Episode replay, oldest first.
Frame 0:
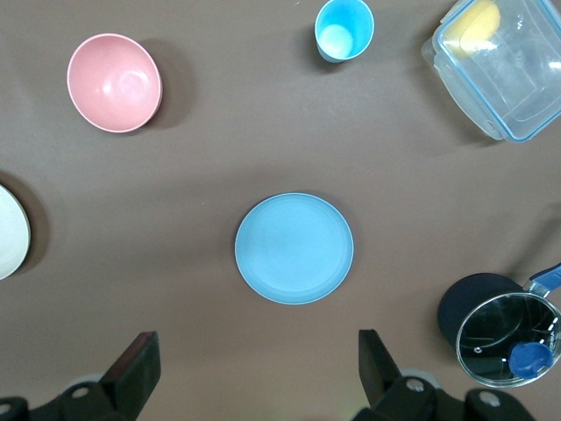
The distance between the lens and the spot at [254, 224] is 58.4 cm.
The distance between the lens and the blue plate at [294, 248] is 59.5 cm.
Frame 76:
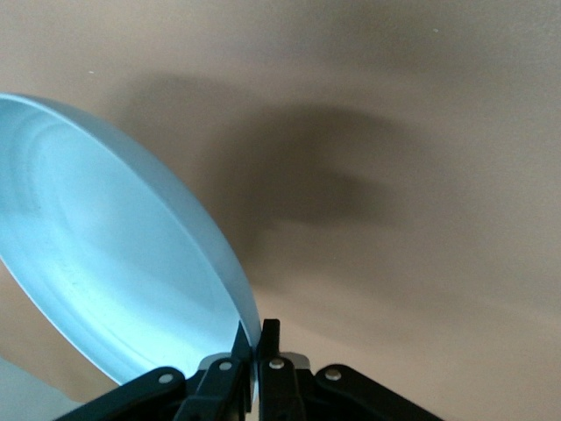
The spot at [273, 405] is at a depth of 8.9 cm.
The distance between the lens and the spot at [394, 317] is 26.4 cm.
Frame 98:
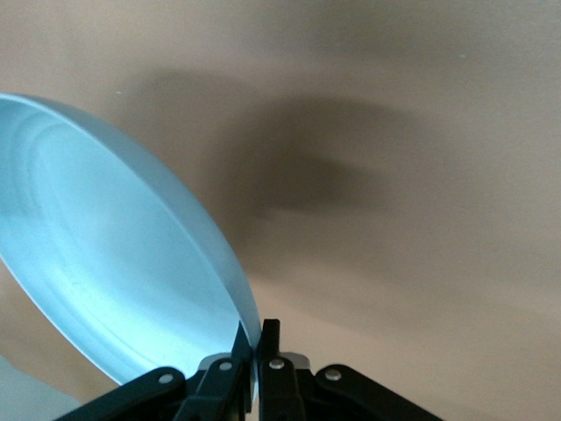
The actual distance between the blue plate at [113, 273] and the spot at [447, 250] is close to 22.3 cm.
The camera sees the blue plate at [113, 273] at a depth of 21.1 cm.
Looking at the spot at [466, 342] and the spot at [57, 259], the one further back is the spot at [466, 342].
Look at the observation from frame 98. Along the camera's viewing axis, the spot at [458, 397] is 30.9 cm out.
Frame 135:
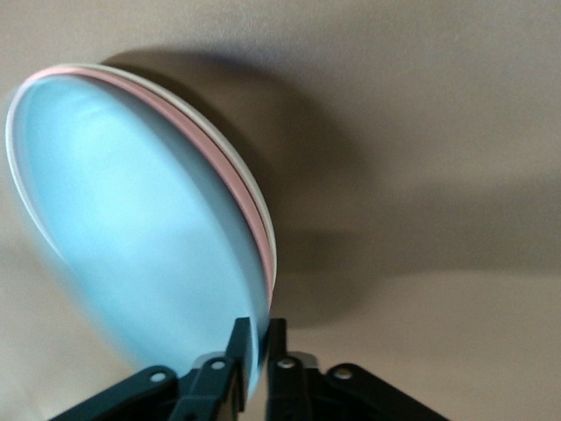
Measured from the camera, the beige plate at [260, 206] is 15.1 cm away.
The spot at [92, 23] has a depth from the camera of 18.7 cm.
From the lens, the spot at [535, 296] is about 17.6 cm away.
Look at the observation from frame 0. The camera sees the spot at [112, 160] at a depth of 56.9 cm.
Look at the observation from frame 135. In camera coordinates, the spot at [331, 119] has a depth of 16.7 cm.
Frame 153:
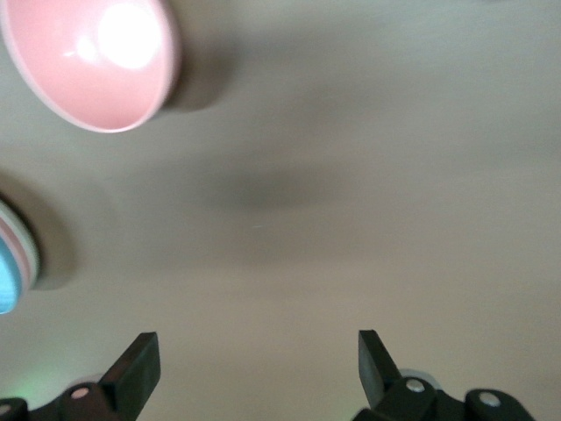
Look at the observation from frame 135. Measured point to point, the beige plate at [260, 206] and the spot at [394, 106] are 7.6 cm apart.
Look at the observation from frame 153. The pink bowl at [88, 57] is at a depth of 30.2 cm.
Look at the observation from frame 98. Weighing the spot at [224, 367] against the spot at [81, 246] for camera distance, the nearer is the spot at [224, 367].
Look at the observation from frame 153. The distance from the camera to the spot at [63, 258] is 46.6 cm.
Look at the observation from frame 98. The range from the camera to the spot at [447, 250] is 23.7 cm.
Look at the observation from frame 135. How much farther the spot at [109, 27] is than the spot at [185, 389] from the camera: 7.6 cm.
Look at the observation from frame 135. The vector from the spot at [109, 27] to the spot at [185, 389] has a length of 18.7 cm.
